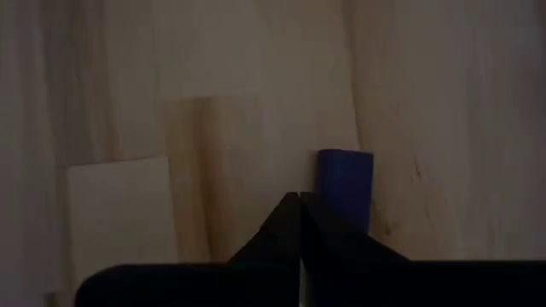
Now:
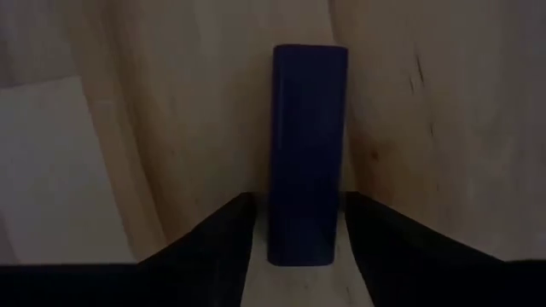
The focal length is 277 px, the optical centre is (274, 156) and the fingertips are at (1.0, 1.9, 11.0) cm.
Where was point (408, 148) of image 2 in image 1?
[411, 227]
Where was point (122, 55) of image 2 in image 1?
[204, 144]
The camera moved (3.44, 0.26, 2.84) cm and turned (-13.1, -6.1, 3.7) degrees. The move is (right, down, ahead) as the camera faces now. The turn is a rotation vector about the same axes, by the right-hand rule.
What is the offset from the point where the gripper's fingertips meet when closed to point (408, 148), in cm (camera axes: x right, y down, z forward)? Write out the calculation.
Match in image 1: (411, 227)
Lens distortion: small
With the camera's turn undone = (411, 227) rotated by (13.1, 6.1, -3.7) degrees = (448, 154)
Parallax in x = 448 - 408 = 40 px
Pixels from centre = 448 - 274 = 174 px
Depth = (focal length × move right - pixels from centre × move ahead) / parallax = (277 × 3.44 - 174 × 2.84) / 40 = (952.88 - 494.16) / 40 = 458.72 / 40 = 11.5 cm
Right of the camera = (x - centre x) × depth / focal length = (408 - 274) × 11.5 / 277 = 5.6 cm
Down from the camera = (y - centre y) × depth / focal length = (148 - 156) × 11.5 / 277 = -0.3 cm
From the fingertips = (right, down, depth) - fingertips = (5.6, -0.3, 11.5) - (1.0, 1.9, 11.0) = (4.6, -2.2, 0.5) cm
Would the fingertips close on that exact spot? no
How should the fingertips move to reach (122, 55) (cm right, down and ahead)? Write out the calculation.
Match in image 1: (204, 144)
Lens distortion: small
With the camera's turn undone = (204, 144) rotated by (13.1, 6.1, -3.7) degrees = (230, 83)
Parallax in x = 230 - 122 = 108 px
Pixels from centre = 230 - 274 = -44 px
Depth = (focal length × move right - pixels from centre × move ahead) / parallax = (277 × 3.44 - (-44) × 2.84) / 108 = (952.88 - (-124.96)) / 108 = 1077.84 / 108 = 10.0 cm
Right of the camera = (x - centre x) × depth / focal length = (122 - 274) × 10.0 / 277 = -5.5 cm
Down from the camera = (y - centre y) × depth / focal length = (55 - 156) × 10.0 / 277 = -3.6 cm
From the fingertips = (right, down, depth) - fingertips = (-5.5, -3.6, 10.0) - (1.0, 1.9, 11.0) = (-6.5, -5.5, -1.0) cm
Would the fingertips close on that exact spot? no
